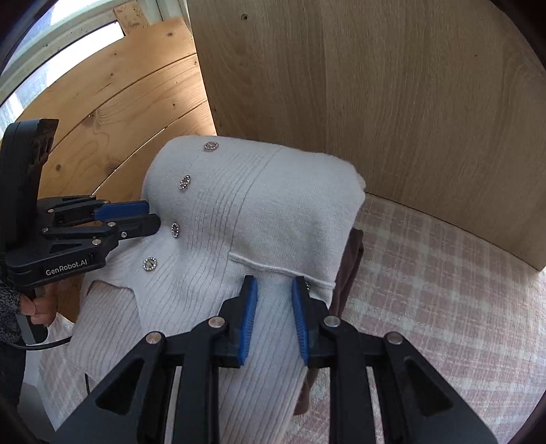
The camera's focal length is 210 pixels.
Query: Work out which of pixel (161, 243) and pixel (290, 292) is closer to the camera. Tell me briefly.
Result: Going with pixel (290, 292).
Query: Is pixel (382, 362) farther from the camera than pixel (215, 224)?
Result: No
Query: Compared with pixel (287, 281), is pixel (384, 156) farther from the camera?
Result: Yes
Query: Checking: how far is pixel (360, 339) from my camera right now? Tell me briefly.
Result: Looks like 2.6 in.
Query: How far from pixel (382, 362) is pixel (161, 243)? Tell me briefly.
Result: They're about 6.3 in apart.
